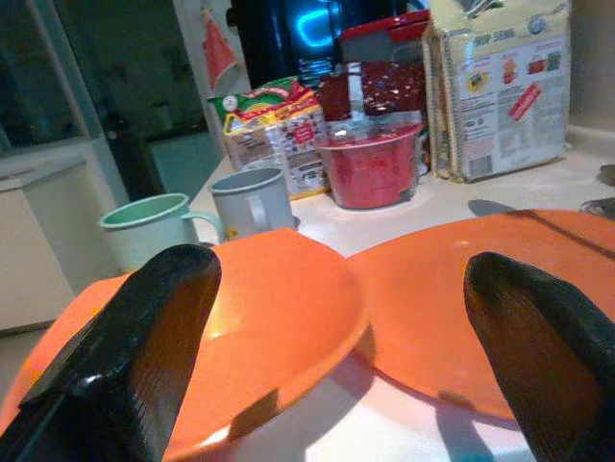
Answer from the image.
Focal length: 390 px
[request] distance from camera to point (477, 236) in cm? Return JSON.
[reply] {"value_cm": 32.8}
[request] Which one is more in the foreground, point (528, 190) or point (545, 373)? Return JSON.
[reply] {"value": "point (545, 373)"}
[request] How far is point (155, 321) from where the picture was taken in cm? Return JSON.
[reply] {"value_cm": 6.7}
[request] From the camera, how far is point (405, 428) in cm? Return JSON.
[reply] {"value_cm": 18.7}
